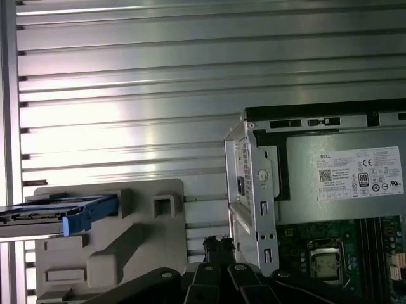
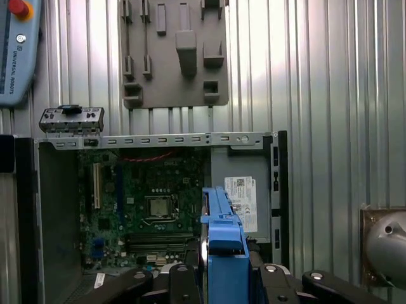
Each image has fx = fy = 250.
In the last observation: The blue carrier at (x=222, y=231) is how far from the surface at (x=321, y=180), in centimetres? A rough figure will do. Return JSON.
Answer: {"result_cm": 44}
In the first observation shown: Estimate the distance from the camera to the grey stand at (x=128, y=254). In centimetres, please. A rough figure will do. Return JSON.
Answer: {"result_cm": 27}
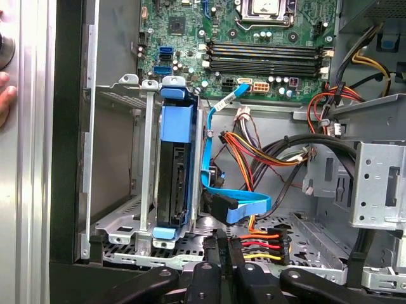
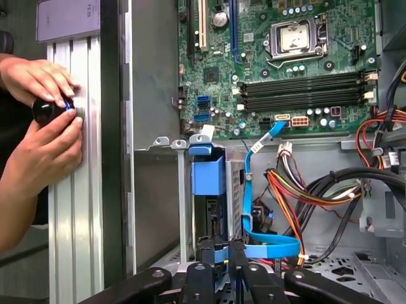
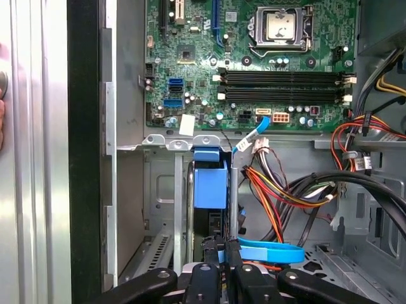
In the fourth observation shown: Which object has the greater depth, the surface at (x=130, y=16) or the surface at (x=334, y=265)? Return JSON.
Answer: {"result": "surface at (x=334, y=265)"}
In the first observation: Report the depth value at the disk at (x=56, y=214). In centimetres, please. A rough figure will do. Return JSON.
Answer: {"result_cm": 22}
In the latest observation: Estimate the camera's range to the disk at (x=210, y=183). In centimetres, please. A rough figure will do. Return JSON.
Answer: {"result_cm": 17}
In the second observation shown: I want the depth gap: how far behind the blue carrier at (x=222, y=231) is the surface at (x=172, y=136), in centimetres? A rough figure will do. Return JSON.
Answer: {"result_cm": 19}
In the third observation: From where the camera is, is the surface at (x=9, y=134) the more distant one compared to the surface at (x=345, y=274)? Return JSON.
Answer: {"result": true}
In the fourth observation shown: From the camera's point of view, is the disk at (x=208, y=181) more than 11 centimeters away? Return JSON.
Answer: {"result": true}
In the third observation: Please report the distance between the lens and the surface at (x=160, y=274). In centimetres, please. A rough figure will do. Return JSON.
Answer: {"result_cm": 11}
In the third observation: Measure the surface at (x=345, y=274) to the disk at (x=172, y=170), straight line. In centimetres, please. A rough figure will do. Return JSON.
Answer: {"result_cm": 15}
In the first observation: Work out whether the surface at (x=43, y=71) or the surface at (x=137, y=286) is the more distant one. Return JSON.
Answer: {"result": "surface at (x=43, y=71)"}
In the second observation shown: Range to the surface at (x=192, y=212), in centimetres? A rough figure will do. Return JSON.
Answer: {"result_cm": 49}
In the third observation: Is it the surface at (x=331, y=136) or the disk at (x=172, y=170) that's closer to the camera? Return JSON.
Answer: {"result": "disk at (x=172, y=170)"}
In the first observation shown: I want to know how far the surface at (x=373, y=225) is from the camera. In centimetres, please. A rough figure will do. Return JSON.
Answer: {"result_cm": 35}
